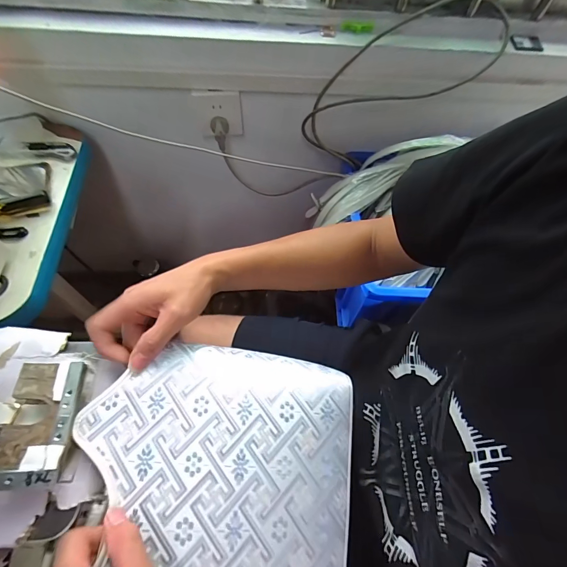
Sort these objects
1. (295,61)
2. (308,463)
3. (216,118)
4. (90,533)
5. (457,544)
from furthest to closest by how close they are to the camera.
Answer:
(216,118)
(295,61)
(308,463)
(90,533)
(457,544)

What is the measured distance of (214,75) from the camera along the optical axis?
0.578m

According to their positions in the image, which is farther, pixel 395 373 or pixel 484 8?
pixel 484 8

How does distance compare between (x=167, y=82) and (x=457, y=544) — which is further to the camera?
(x=167, y=82)

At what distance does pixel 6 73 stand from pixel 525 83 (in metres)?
0.909

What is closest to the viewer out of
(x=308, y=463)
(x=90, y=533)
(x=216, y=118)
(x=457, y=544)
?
(x=457, y=544)

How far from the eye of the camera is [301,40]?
552 mm

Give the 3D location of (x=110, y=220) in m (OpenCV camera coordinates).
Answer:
(-0.496, -0.182, 0.970)

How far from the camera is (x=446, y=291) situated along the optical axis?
0.988ft

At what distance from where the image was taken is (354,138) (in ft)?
2.298

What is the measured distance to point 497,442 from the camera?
0.230 m

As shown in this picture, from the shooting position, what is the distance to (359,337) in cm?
57.9

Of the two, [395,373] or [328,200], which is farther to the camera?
[328,200]

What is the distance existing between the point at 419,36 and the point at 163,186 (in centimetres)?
57.8

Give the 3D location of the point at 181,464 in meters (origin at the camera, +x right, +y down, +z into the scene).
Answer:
(-0.092, 0.162, 0.311)

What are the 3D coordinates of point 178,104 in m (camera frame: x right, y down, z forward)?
(-0.191, -0.327, 0.609)

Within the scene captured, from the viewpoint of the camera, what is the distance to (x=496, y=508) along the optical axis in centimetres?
22.7

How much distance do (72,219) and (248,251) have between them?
1.512ft

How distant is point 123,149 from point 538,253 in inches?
26.87

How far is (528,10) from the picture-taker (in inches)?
23.17

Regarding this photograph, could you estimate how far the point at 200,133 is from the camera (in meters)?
0.662

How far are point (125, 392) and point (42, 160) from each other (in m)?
0.515

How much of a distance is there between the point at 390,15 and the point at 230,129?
0.336 meters
